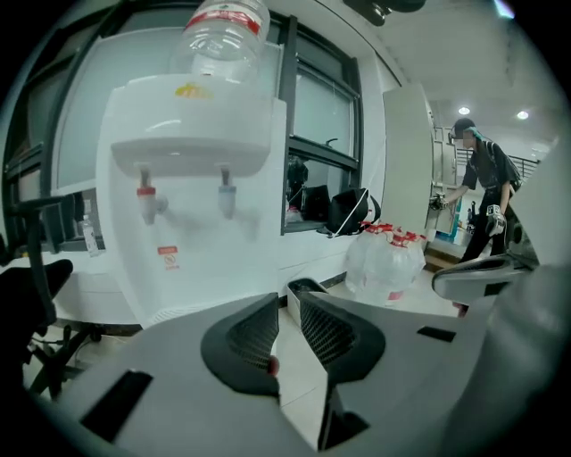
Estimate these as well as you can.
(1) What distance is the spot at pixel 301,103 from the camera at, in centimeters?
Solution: approx. 82.8 cm
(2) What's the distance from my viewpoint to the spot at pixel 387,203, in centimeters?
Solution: approx. 104.6 cm
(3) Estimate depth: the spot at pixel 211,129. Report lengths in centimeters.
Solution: approx. 14.0 cm
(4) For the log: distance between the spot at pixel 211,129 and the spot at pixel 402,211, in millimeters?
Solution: approx. 1350 mm
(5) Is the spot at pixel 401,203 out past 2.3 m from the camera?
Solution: nope
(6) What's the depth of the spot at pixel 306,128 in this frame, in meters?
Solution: approx. 0.906 m
